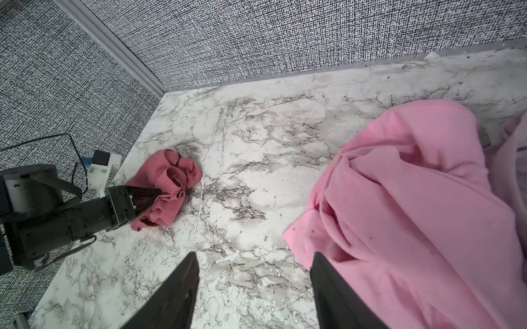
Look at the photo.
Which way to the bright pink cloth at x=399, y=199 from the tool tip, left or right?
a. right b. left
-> a.
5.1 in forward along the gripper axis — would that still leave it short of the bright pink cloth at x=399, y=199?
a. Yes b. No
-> b.
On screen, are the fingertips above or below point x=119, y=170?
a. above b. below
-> b.
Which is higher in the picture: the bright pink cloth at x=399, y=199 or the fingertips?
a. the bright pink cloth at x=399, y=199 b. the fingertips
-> a.
